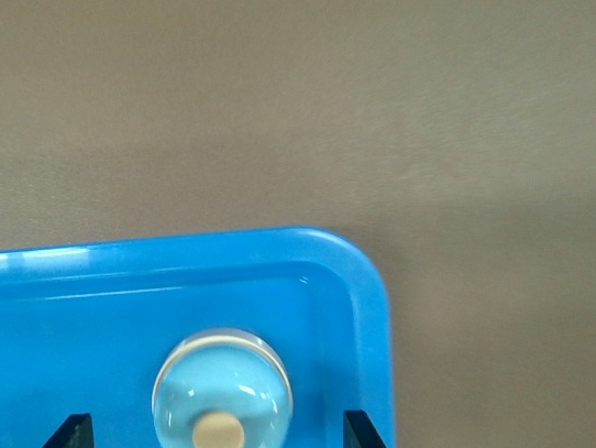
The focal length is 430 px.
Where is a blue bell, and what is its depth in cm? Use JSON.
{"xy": [222, 407], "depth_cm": 16.3}
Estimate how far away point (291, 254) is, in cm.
16.8
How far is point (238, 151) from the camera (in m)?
0.194
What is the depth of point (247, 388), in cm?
16.9
